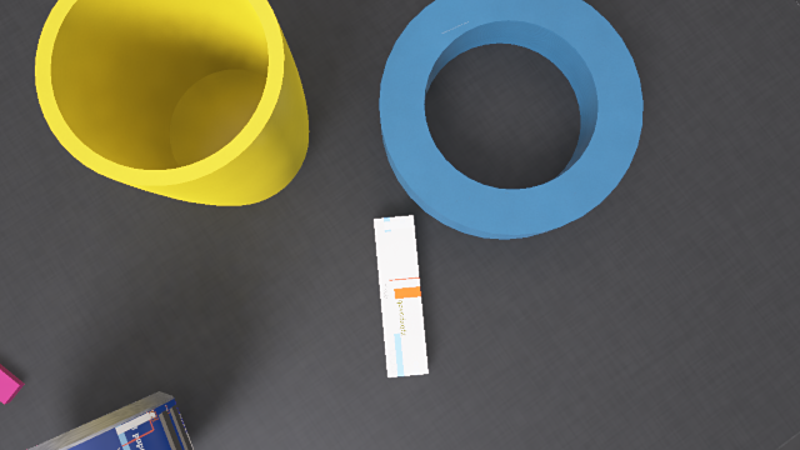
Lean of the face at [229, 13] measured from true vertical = 2°
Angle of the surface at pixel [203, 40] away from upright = 5°
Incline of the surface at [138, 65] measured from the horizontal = 86°
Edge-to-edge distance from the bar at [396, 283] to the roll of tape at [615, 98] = 0.6 centimeters
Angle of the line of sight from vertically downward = 6°
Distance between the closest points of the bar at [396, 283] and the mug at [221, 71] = 4.2 centimeters
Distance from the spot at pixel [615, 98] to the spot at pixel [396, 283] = 12.6 centimeters
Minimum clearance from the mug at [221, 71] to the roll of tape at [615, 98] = 3.1 centimeters
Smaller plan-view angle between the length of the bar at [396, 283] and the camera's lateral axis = 85°
